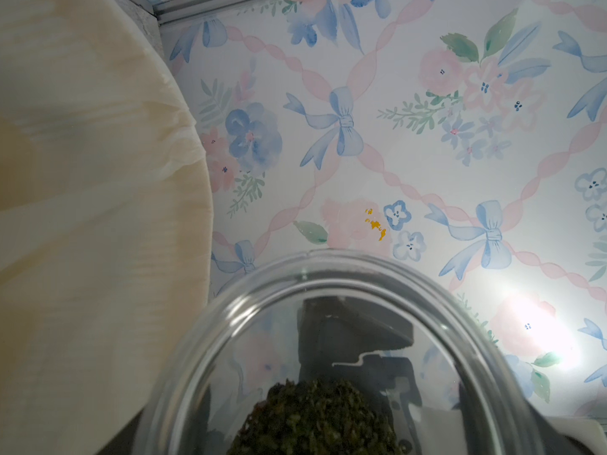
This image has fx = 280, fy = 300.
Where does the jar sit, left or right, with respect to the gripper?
Right.
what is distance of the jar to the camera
0.081 m.
